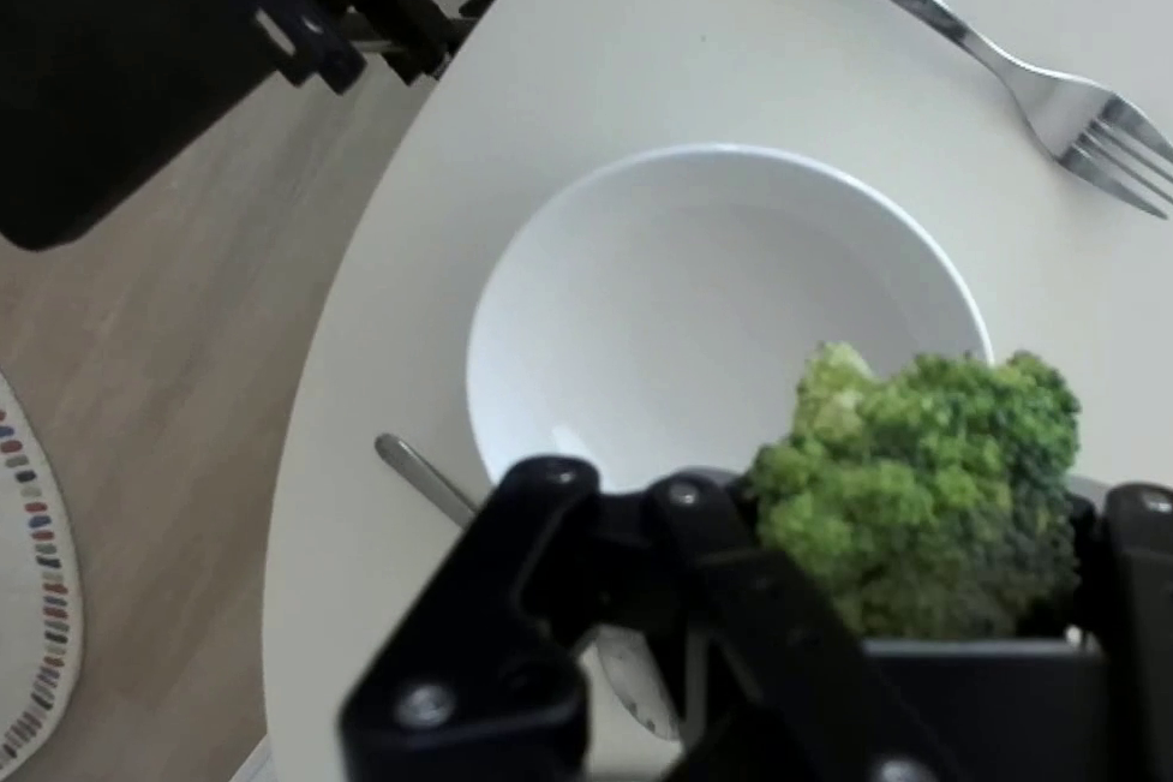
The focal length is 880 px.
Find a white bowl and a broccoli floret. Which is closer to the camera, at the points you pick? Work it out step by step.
White bowl: at (714, 255), depth ≈ 33.1 cm
Broccoli floret: at (907, 489), depth ≈ 12.1 cm
Depths: 12.1 < 33.1
Closer: broccoli floret
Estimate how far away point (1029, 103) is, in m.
0.303
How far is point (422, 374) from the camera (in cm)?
38.2
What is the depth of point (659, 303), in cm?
34.2
